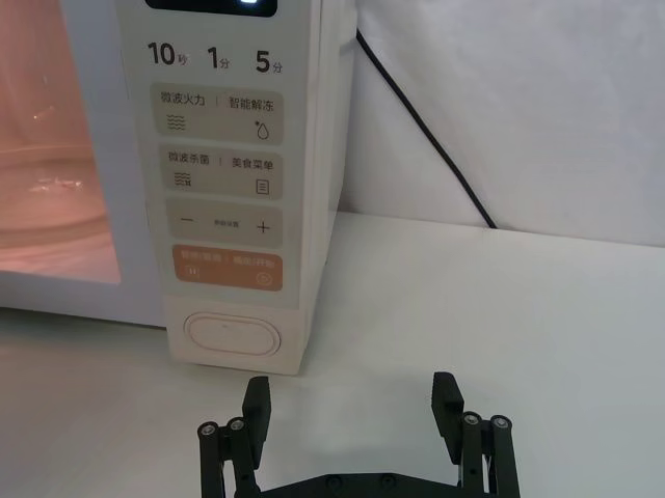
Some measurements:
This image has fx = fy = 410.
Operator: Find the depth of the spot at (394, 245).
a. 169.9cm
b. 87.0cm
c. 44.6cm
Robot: c
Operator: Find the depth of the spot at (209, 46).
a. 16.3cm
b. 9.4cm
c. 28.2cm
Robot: a
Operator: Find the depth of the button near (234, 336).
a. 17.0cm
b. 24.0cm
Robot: b
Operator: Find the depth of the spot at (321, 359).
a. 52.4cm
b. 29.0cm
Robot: b
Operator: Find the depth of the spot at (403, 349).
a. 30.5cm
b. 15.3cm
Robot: a
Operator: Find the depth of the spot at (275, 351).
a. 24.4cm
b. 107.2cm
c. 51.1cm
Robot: a
